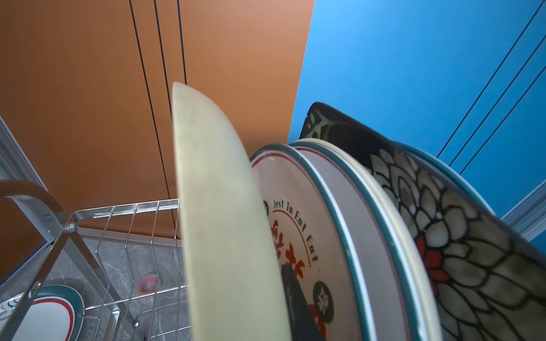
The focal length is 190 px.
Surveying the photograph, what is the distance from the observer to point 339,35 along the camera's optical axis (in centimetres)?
30.2

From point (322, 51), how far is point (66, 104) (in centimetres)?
49.5

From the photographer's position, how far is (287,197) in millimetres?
143

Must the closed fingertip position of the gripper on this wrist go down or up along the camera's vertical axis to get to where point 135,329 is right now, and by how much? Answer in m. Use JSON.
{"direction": "down", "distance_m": 0.219}

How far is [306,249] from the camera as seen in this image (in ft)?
0.408

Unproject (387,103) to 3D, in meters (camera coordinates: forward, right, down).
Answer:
(0.354, 0.224, -0.107)

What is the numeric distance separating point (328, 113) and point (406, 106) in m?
0.283

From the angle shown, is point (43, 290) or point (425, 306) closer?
point (425, 306)

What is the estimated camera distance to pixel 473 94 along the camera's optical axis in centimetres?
33.9

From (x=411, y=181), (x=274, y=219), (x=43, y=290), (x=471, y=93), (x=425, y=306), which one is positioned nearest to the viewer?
(x=425, y=306)

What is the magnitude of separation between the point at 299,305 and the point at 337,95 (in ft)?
1.149

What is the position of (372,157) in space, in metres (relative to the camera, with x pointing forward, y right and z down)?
(0.133, 0.074, -0.005)

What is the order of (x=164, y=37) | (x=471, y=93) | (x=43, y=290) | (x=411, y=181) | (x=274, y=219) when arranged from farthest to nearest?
1. (x=43, y=290)
2. (x=471, y=93)
3. (x=164, y=37)
4. (x=274, y=219)
5. (x=411, y=181)

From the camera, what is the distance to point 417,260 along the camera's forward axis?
0.262ft

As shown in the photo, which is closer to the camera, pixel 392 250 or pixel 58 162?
pixel 392 250

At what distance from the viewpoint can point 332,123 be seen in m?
0.166

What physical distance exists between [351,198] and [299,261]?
0.059 metres

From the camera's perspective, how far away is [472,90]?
33.6 centimetres

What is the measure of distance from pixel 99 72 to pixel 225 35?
0.241 meters

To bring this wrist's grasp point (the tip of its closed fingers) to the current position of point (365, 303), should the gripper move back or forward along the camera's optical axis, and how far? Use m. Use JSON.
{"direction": "back", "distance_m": 0.026}

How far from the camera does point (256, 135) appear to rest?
0.398 meters

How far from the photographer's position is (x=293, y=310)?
6.2 cm

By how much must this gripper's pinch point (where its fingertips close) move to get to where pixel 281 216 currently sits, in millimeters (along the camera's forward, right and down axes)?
(63, 13, -11)

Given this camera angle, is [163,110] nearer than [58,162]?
Yes

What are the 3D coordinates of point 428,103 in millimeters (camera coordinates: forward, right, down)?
(351, 298, -105)

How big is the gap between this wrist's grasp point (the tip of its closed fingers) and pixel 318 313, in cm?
4.7

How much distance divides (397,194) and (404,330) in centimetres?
7.2
